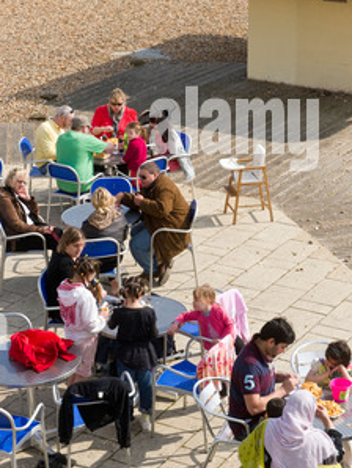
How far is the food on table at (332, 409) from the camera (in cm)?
656.2
